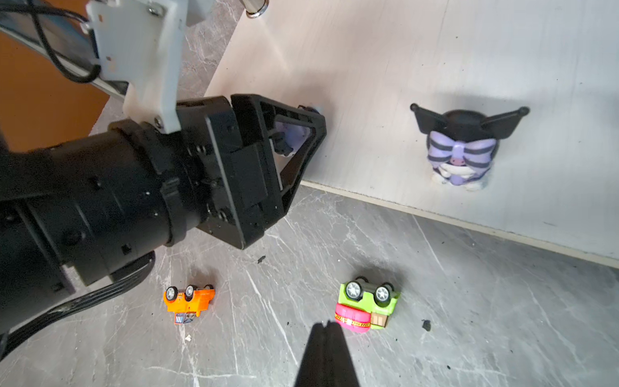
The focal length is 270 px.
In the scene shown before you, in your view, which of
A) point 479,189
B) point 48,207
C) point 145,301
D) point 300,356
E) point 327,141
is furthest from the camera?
point 145,301

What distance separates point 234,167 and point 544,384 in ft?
0.770

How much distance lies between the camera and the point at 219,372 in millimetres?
275

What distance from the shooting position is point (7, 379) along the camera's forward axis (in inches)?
15.95

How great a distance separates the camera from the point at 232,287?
0.972ft

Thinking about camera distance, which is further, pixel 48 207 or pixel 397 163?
pixel 397 163

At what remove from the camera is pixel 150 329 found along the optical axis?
1.070ft

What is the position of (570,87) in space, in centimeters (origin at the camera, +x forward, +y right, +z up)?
(15.7, 16.5, 6.2)

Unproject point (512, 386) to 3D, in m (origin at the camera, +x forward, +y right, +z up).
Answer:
(0.181, 0.139, -0.123)

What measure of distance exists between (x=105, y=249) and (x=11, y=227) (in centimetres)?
2.6

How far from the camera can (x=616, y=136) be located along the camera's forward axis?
14.1 cm

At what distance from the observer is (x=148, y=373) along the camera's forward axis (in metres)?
0.309

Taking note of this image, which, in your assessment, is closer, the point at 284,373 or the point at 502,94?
the point at 502,94

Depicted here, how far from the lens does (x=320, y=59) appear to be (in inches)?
9.86

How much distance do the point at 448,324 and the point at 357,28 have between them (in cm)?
25.0

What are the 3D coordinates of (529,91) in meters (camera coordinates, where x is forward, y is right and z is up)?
(0.166, 0.145, 0.063)

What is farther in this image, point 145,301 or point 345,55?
point 145,301

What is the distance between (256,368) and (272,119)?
0.730 feet

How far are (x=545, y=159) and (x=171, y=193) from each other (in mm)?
206

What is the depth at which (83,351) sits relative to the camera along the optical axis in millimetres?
360

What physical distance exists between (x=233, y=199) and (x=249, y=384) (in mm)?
210

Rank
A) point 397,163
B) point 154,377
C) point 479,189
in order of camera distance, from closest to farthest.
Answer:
point 479,189 → point 397,163 → point 154,377

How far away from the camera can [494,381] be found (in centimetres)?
18.5
